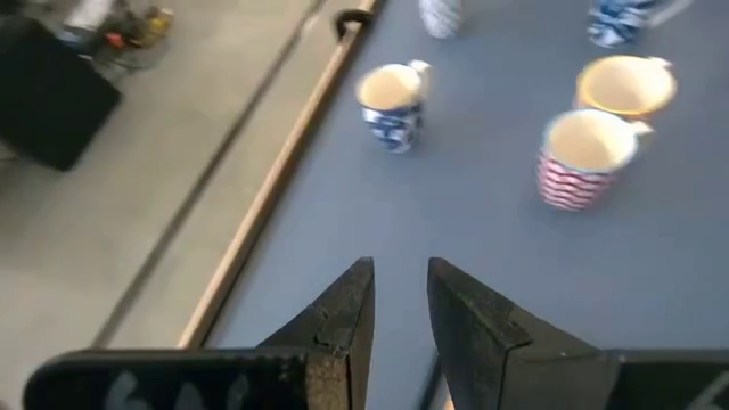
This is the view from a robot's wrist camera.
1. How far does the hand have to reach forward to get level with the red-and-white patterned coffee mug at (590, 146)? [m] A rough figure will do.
~0.30 m
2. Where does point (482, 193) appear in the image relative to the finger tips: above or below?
above
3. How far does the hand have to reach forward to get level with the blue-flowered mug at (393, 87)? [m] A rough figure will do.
~0.44 m
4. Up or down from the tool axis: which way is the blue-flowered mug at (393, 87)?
up
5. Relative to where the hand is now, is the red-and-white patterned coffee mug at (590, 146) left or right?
right
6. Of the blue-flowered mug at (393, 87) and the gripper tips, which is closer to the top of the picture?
the blue-flowered mug at (393, 87)
